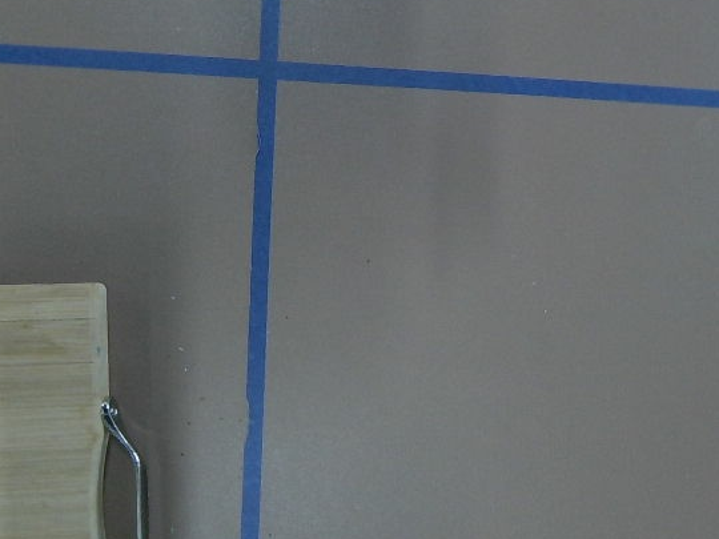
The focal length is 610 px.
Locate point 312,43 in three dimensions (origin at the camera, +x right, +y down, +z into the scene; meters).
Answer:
(-0.027, -0.127, 0.344)

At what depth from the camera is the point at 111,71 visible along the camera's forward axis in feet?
1.087

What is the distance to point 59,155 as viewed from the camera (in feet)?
1.078

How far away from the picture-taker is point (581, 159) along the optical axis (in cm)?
36.4

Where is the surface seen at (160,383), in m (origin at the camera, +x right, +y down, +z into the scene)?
(-0.110, 0.063, 0.335)

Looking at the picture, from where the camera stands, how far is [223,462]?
0.340m

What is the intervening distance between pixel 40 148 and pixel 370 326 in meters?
0.205

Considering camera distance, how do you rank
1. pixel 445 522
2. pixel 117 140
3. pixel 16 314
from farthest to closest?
pixel 445 522 > pixel 117 140 > pixel 16 314

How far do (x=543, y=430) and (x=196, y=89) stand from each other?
278mm

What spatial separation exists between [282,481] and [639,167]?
276mm

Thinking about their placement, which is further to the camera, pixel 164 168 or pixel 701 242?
pixel 701 242

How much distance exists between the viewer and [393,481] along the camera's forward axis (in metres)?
0.352

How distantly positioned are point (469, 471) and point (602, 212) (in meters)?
0.171

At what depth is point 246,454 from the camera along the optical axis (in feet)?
1.121

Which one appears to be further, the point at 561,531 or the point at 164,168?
the point at 561,531

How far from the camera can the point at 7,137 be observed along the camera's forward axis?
1.067 ft

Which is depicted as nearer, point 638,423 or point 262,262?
point 262,262

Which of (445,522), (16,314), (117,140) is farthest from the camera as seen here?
(445,522)

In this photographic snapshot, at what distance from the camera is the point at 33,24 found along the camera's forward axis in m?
0.327

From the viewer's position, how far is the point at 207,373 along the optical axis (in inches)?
13.33

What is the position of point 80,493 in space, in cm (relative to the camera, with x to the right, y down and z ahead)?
(-14.5, 11.6, 31.3)

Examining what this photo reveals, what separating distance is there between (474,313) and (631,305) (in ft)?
0.313

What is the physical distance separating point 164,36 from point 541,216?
9.25 inches
